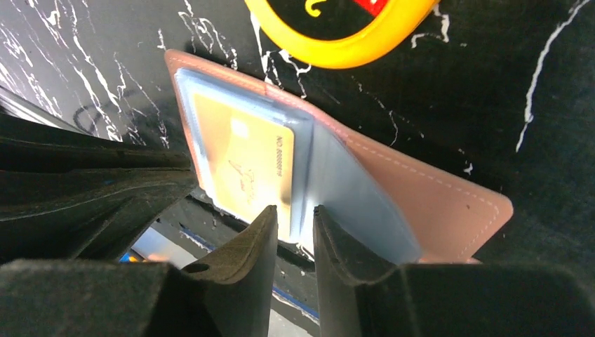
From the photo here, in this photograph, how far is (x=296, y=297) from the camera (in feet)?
0.917

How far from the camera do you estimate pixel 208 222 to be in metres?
0.294

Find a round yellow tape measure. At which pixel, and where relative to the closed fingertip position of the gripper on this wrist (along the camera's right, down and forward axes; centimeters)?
(337, 29), offset (1.2, -5.5, -7.4)

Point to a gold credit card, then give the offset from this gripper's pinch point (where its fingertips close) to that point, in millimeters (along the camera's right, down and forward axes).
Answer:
(241,161), offset (-27, -24, 7)

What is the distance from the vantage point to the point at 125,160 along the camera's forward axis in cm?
13.4

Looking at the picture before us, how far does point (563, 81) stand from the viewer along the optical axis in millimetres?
74

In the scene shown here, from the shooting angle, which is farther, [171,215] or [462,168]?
[171,215]

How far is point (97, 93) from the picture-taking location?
243mm

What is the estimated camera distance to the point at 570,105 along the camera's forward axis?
0.076 metres

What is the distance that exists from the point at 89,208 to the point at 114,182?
1.3 centimetres

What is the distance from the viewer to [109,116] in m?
0.261

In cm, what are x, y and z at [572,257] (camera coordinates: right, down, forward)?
(9.1, 2.9, 10.0)

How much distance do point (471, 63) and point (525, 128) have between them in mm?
24

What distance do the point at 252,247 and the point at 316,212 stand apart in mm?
46

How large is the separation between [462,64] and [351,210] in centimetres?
7.7

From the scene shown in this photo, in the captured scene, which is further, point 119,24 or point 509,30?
point 119,24

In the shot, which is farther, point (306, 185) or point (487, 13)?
point (306, 185)

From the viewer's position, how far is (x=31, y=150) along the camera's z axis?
10.4 centimetres

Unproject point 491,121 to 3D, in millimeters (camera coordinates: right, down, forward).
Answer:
(57, -15, 89)
